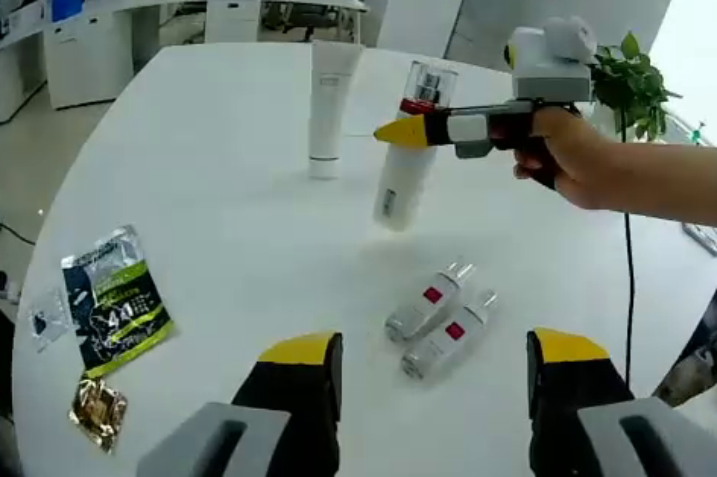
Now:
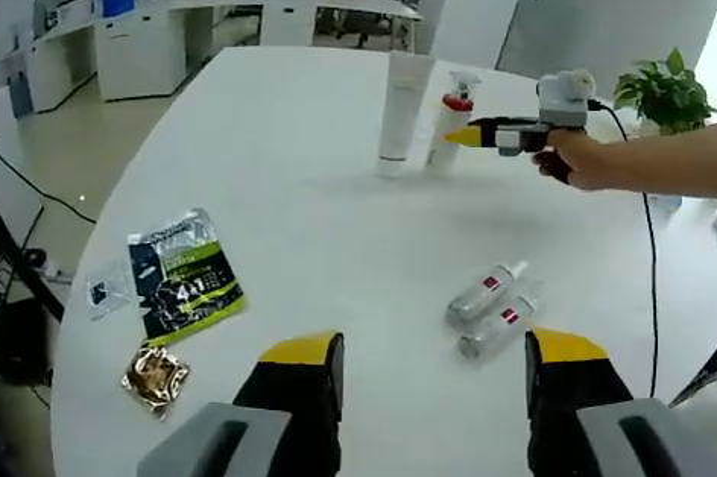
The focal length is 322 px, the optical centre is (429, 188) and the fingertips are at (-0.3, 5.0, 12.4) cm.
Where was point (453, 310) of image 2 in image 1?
[391, 327]
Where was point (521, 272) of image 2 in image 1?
[467, 280]
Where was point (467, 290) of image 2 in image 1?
[405, 304]
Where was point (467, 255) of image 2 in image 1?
[405, 264]
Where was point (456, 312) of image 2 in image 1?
[394, 329]
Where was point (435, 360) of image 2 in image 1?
[379, 381]
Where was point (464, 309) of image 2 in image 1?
[401, 325]
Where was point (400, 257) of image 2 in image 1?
[332, 269]
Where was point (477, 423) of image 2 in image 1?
[430, 447]
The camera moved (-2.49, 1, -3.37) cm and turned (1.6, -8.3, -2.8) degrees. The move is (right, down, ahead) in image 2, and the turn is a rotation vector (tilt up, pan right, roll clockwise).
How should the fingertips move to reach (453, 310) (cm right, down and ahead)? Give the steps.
Match in image 1: (391, 327)
Lens distortion: too large to triangulate
Depth ~ 29.7 cm
Right of the camera ~ 2.4 cm
Down from the camera ~ 11.9 cm
Offset = (right, down, depth) - fingertips = (2.4, 11.9, 29.7) - (-0.3, 5.0, 12.4) = (2.7, 6.9, 17.3) cm
Would the fingertips close on that exact spot? no
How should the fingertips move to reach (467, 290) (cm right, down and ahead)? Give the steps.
Match in image 1: (405, 304)
Lens distortion: small
Without the rotation = (405, 304) rotated by (-1.6, 8.3, 2.8) degrees = (446, 314)
Shift in y = 314 - 290 = 24 px
Pixels from centre = 314 - 188 = 126 px
Depth = (focal length * move down - pixels from centre * move ahead) / shift = (322 * 1 - 126 * (-3.37)) / 24 = (322 - (-424.62)) / 24 = 746.62 / 24 = 31.1 cm
Right of the camera ~ 3.8 cm
Down from the camera ~ 10.3 cm
Offset = (right, down, depth) - fingertips = (3.8, 10.3, 31.1) - (-0.3, 5.0, 12.4) = (4.1, 5.3, 18.7) cm
Would the fingertips close on that exact spot? no
